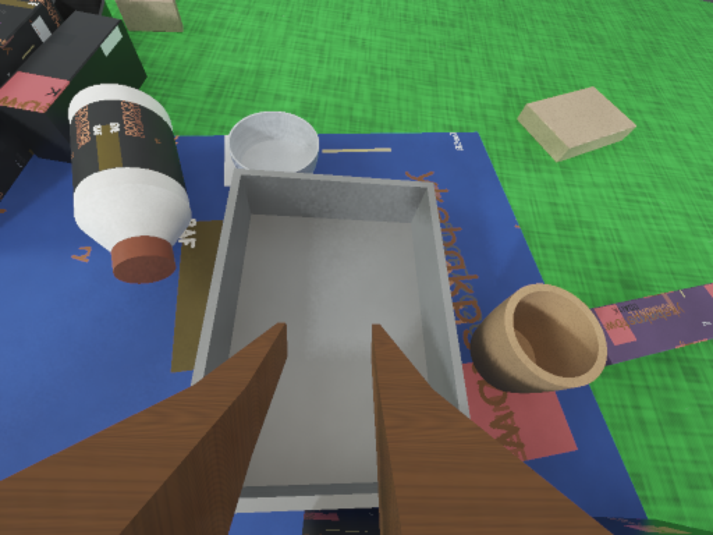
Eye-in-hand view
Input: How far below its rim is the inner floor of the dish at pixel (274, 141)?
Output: 2.3 centimetres
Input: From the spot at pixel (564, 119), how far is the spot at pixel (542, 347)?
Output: 23.3 centimetres
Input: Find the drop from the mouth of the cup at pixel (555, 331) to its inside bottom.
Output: 5.0 centimetres
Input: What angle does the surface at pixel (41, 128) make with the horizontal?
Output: 90°
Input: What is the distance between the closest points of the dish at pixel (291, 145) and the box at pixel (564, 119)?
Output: 21.4 centimetres
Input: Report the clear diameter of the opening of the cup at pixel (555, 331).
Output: 4.6 centimetres
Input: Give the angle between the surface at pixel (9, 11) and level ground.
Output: 0°
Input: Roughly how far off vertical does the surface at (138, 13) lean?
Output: 0°
